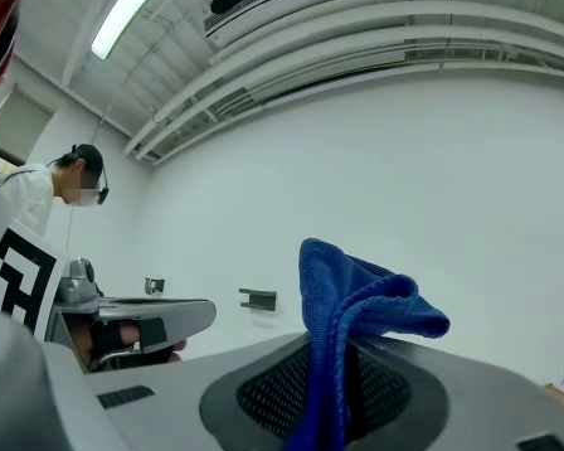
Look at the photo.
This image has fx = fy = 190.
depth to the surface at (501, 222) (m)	0.498
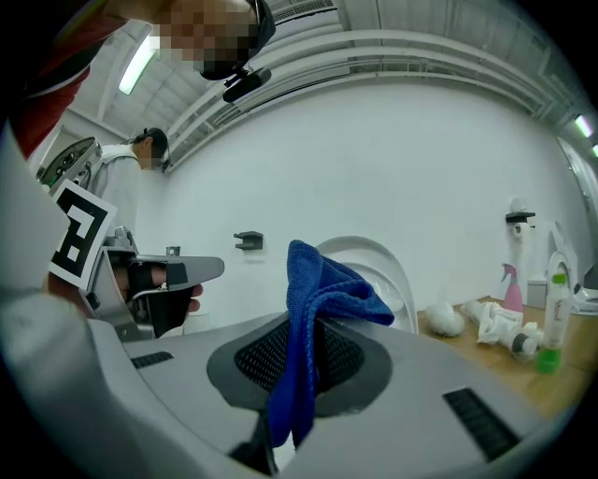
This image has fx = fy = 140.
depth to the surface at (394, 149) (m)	0.722
